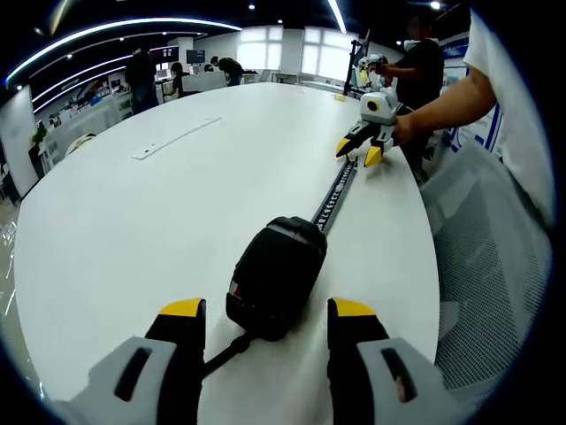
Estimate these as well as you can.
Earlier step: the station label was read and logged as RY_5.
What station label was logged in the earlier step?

The station label was logged as RY_5.

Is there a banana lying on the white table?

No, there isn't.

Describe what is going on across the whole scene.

A black tape-measure-like object with its dark strip pulled out lies on a white table, between the yellow-tipped fingers of a gripper. A person at the right holds another yellow-tipped gripper at the far end of the strip. Other people and desks can be seen in the room behind.

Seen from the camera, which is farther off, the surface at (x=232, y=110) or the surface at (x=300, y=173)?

the surface at (x=232, y=110)

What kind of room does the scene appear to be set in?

It appears to be an open office or lab with desks and bright ceiling lights.

